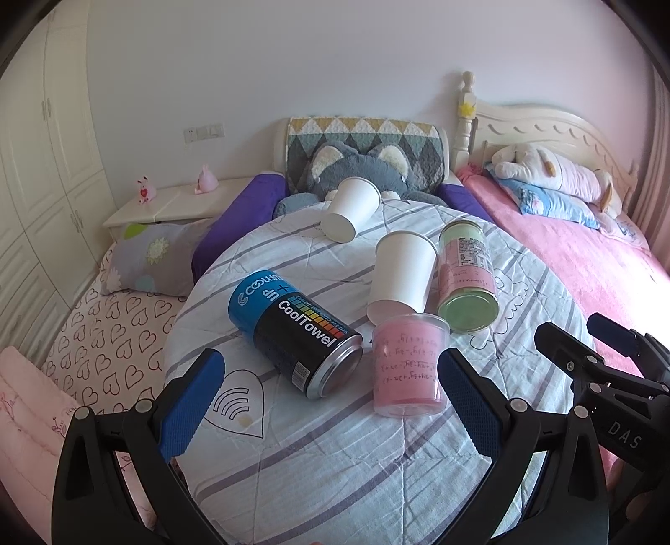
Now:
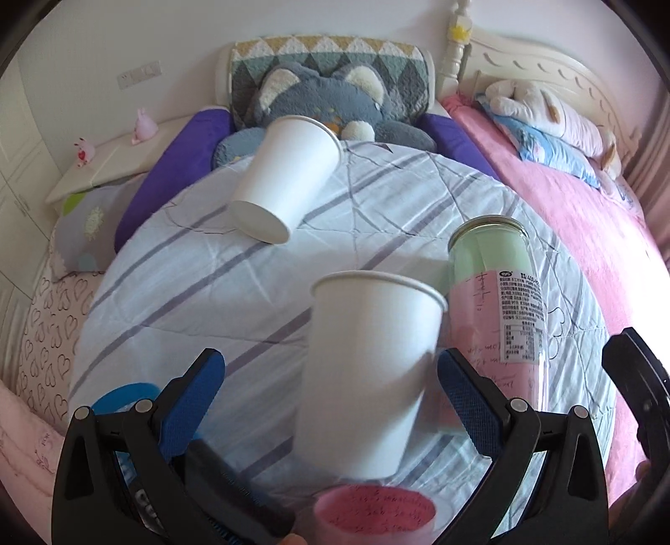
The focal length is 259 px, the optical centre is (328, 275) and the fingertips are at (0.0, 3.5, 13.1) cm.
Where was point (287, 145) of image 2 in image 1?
[352, 192]
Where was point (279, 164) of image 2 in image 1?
[350, 201]
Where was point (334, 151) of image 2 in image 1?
[377, 201]
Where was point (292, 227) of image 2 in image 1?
[355, 235]
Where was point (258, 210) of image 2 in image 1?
[342, 220]
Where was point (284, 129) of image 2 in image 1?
[350, 183]
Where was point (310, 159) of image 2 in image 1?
[364, 202]
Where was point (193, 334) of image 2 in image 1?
[299, 278]
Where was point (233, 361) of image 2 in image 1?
[323, 288]
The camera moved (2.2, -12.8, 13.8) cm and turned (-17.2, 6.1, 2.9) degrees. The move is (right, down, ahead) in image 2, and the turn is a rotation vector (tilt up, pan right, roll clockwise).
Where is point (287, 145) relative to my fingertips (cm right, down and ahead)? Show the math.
In image 1: (352, 192)
Lens distortion: too large to triangulate
Estimated depth ≈ 17.4 cm
Right of the camera ≈ -3.1 cm
Down from the camera ≈ -9.7 cm
From the fingertips = (right, down, depth) − fingertips = (-3.1, -9.7, 17.4) − (0.0, 3.5, 13.1) = (-3.1, -13.2, 4.3) cm
Between the fingers? no
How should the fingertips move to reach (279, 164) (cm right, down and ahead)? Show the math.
In image 1: (350, 201)
Lens distortion: small
Corrected for the turn = (350, 201) rotated by (17.2, -6.1, -2.9) degrees = (317, 106)
Shift in y = 106 − 164 = -58 px
Pixels from centre = 106 − 275 = -169 px
Depth = (focal length × move down − pixels from centre × move ahead) ÷ shift = (259 × (-12.8) − (-169) × 13.8) ÷ (-58) = (-3315.2 − (-2332.2)) ÷ (-58) = -983 ÷ (-58) = 16.9 cm
Right of the camera ≈ -3.5 cm
Down from the camera ≈ -7.9 cm
From the fingertips = (right, down, depth) − fingertips = (-3.5, -7.9, 16.9) − (0.0, 3.5, 13.1) = (-3.5, -11.4, 3.8) cm
Between the fingers? no
